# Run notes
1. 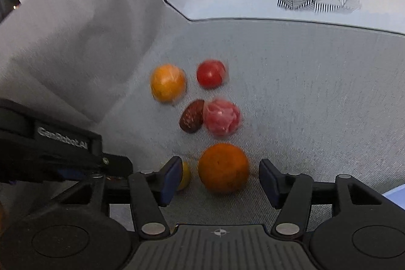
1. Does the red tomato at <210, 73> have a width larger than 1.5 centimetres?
Yep.
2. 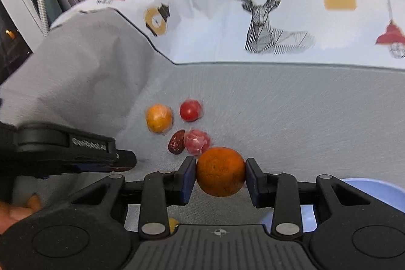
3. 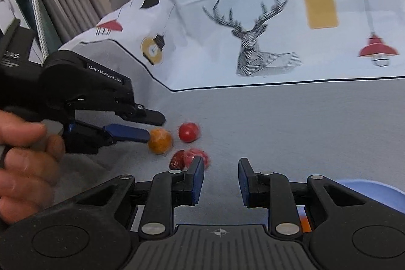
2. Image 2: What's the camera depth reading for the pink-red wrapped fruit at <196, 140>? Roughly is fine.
26 centimetres.
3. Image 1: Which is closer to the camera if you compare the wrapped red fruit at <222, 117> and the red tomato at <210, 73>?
The wrapped red fruit.
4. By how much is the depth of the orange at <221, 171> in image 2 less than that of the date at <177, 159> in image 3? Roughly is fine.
17 centimetres.
